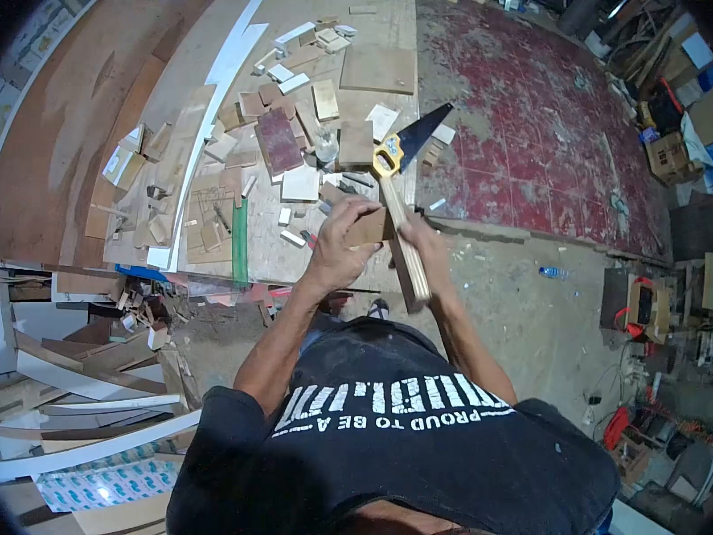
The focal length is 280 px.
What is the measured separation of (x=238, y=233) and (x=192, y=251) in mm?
168

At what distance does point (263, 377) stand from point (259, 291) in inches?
24.12

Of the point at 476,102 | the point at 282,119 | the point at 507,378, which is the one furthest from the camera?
the point at 476,102

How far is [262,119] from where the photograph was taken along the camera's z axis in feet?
2.37

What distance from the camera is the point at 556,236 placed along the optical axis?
1386 mm

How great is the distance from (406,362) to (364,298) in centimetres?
110.9

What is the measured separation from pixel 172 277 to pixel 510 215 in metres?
1.64

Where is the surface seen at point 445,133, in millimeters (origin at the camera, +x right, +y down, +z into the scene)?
(503, -774, 1384)

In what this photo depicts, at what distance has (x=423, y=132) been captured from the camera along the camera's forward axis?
0.76 m

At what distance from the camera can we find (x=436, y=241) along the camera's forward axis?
367mm

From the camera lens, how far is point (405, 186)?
761mm

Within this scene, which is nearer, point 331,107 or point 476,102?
point 331,107

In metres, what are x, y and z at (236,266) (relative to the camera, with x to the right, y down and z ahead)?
(-0.341, -0.004, 0.730)

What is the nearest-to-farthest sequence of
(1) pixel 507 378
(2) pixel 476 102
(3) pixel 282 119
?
1. (1) pixel 507 378
2. (3) pixel 282 119
3. (2) pixel 476 102

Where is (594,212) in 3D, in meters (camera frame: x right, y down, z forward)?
(1.691, -0.413, 1.375)

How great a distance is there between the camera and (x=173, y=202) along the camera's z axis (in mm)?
705

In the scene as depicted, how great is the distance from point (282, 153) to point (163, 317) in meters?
1.37

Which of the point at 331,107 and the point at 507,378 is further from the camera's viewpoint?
the point at 331,107

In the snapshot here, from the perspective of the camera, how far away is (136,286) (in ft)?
4.12

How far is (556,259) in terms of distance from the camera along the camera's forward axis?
1.44 m

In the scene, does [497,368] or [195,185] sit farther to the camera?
[195,185]

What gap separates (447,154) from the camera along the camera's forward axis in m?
1.37

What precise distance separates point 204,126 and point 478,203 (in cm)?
132.9
